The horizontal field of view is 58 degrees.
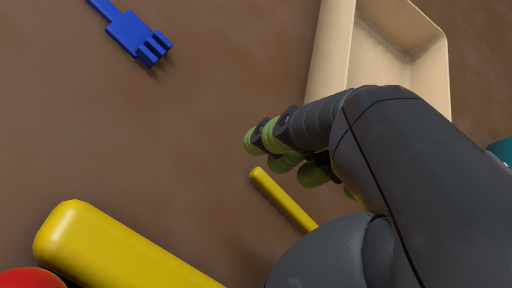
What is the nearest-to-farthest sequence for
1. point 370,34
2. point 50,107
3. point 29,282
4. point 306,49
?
point 29,282
point 50,107
point 306,49
point 370,34

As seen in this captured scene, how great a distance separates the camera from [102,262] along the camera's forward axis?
8.37 inches

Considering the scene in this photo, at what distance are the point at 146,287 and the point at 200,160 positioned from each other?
9.4cm

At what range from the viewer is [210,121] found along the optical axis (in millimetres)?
309

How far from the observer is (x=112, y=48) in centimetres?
28.3

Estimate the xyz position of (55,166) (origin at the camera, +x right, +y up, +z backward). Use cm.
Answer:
(-10.4, -1.2, -23.7)

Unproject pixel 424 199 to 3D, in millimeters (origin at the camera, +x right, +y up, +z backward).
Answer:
(33, -11, -91)

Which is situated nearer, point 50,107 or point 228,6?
point 50,107

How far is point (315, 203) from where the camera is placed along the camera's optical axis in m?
0.341

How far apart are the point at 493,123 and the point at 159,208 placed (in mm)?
481

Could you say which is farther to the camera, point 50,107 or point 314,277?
point 50,107

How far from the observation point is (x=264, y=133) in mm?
198

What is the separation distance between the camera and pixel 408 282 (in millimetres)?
82

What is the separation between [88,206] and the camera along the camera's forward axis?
8.71 inches

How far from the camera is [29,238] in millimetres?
218

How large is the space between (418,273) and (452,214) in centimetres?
1.3

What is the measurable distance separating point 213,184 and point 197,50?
9.8 cm

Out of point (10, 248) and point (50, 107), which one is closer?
point (10, 248)

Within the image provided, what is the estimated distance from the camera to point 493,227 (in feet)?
0.254

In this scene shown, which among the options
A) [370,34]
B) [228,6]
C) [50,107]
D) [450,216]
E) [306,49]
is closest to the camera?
[450,216]

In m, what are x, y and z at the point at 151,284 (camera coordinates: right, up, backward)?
(-0.051, -0.068, -0.223)
